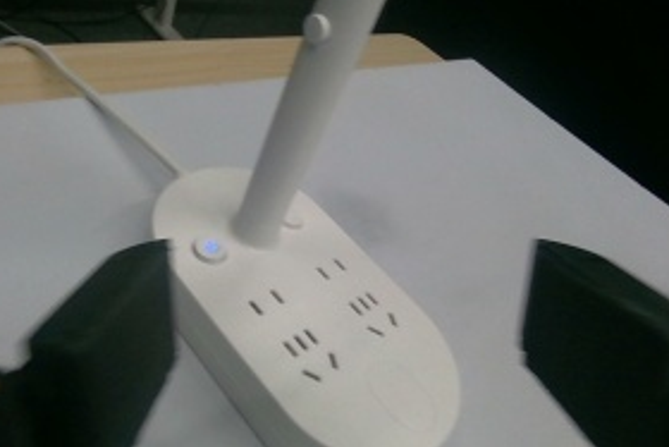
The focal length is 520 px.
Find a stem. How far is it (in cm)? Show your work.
Pixel: (299, 132)
Endpoints: (288, 80), (336, 102)
Size in pixels = √((336 - 288)² + (102 - 80)²) = 53 px
Real size ≈ 2.0 cm
Depth = focal length · real size / size in pixels = 520 · 2.0 / 53 = 19.6 cm
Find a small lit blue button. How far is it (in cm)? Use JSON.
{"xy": [209, 247], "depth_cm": 23.8}
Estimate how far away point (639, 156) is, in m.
0.77
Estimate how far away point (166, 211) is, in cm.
24.8
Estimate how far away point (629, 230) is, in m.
0.48
